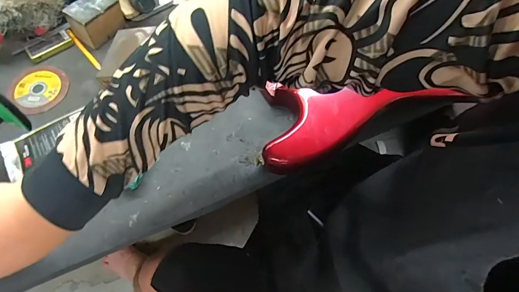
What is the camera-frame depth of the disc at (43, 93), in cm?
48.3
